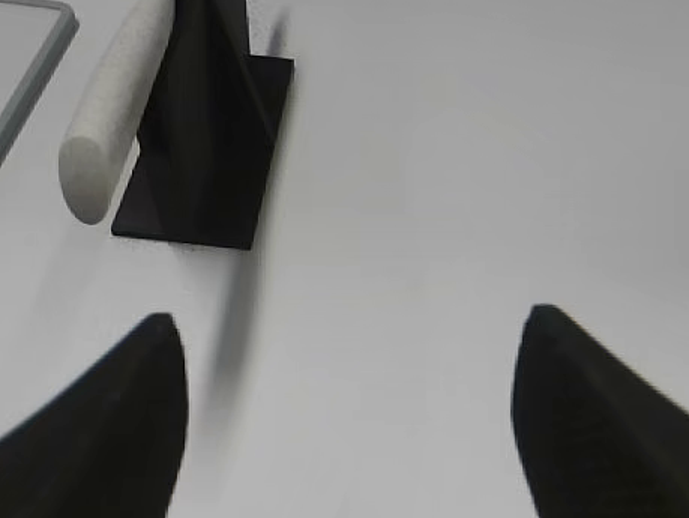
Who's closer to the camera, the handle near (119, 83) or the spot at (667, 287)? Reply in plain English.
Should be the handle near (119, 83).
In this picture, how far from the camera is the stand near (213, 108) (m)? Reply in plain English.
It's 0.403 m away.
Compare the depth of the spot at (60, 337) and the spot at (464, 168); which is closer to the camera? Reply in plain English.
The spot at (60, 337) is the nearer one.
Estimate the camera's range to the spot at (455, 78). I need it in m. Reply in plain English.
About 0.501 m from the camera.
